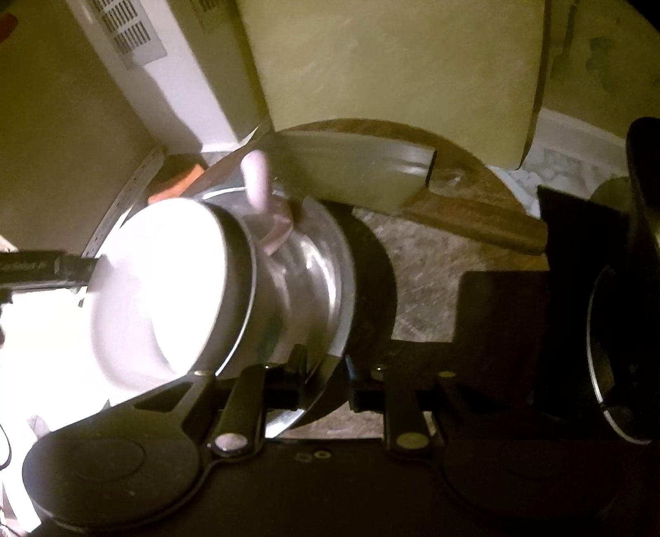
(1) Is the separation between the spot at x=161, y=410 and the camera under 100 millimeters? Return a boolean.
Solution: True
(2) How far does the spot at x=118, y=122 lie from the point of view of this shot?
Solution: 296 millimeters
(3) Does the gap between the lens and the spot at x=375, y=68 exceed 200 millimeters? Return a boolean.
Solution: True
